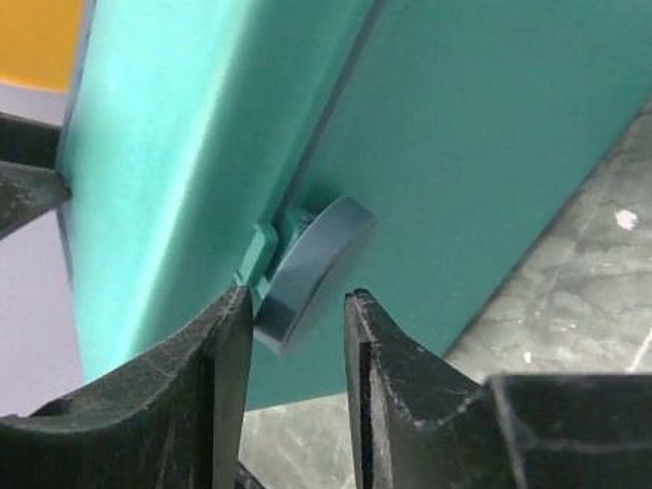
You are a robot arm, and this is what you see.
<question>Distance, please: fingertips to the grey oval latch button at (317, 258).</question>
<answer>The gap is 16 millimetres.</answer>
